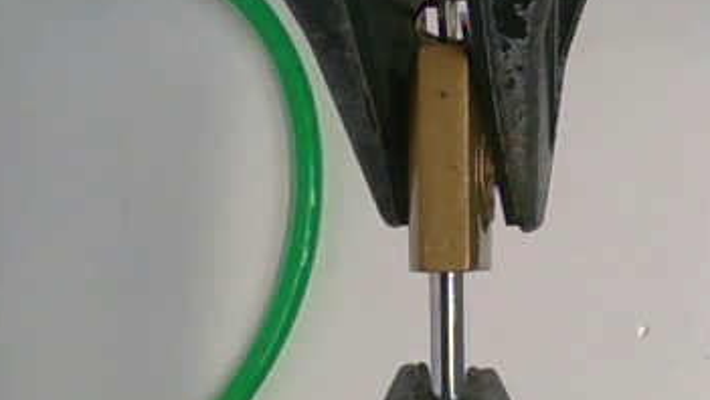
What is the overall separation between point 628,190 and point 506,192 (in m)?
0.250

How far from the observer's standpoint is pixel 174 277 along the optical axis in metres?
0.401

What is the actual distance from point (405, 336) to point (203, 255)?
9.9cm

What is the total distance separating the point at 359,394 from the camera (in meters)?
0.373

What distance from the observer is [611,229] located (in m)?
0.364

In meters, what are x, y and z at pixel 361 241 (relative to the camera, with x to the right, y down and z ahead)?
(0.004, 0.019, 0.387)

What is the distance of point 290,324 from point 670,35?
0.209 m

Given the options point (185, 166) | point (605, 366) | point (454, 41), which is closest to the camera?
point (454, 41)

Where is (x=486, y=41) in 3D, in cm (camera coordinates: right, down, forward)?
(1.8, -2.1, 11.5)

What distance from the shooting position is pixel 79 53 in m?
0.434

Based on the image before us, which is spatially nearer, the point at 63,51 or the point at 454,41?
the point at 454,41

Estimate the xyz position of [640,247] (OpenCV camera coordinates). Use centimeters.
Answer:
(12.2, 2.0, 36.0)

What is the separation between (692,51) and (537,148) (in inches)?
10.96

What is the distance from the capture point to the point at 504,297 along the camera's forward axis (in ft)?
1.206

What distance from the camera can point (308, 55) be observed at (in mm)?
410

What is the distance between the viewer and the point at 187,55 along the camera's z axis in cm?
42.2

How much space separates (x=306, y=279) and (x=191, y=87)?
10.7cm

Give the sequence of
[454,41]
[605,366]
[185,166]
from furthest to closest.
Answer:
[185,166]
[605,366]
[454,41]

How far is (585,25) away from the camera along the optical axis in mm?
385

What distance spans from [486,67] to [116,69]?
0.338 m

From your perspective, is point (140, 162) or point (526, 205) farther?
point (140, 162)

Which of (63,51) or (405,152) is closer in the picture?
(405,152)

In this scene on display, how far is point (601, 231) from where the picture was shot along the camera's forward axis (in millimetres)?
365
